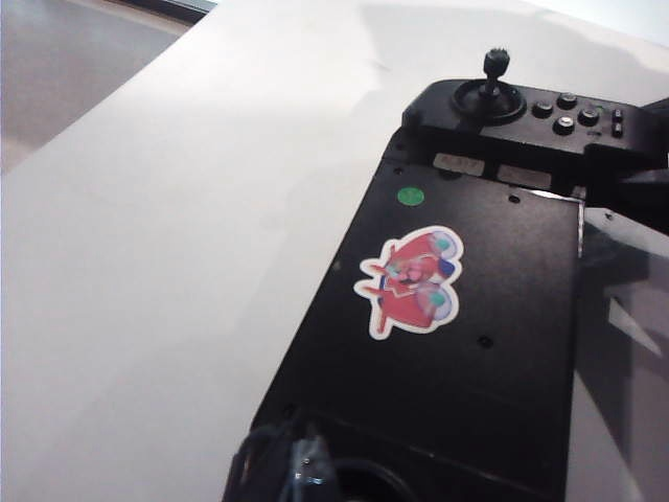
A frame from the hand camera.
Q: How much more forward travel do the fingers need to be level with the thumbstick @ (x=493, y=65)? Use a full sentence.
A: The forward offset of the thumbstick @ (x=493, y=65) from the gripper's fingertips along the gripper's pointing direction is 13.5 cm.
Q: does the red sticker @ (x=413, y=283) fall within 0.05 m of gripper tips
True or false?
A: False
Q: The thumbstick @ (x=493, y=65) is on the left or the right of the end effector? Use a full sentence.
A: In this image, the thumbstick @ (x=493, y=65) sits on the gripper's right.
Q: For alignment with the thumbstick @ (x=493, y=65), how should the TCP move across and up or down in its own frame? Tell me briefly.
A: Go 6.7 cm to the right and 5.3 cm up.
